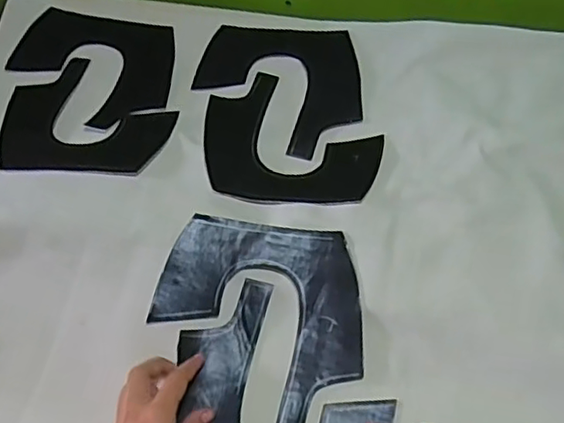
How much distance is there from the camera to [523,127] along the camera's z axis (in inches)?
23.21

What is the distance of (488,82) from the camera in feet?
2.06

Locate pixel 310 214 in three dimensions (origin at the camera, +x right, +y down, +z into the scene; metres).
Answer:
(0.026, 0.003, 0.552)

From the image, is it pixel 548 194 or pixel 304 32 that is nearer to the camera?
pixel 548 194

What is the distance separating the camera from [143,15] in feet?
2.35

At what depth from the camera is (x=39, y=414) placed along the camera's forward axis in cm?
49.5

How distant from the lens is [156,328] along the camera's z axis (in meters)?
0.51

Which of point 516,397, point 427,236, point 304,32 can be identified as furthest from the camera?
point 304,32

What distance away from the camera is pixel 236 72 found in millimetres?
663

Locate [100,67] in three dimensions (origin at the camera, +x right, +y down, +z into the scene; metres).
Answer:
(-0.205, -0.163, 0.676)

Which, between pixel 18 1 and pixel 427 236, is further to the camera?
pixel 18 1

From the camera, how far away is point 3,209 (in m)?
0.55

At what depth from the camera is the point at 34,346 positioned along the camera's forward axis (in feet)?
1.69

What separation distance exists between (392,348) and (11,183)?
15.06 inches

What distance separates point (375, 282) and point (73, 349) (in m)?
0.27

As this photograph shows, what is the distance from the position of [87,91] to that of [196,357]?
1.071ft

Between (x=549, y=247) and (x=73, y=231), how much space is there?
427 millimetres

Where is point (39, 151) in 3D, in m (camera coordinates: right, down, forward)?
(-0.242, -0.060, 0.593)

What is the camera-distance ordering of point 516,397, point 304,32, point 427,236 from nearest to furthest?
point 516,397, point 427,236, point 304,32

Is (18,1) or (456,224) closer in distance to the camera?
(456,224)

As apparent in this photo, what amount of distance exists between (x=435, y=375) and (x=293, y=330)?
0.409ft

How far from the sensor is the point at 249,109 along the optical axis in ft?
2.07

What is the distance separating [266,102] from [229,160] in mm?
93
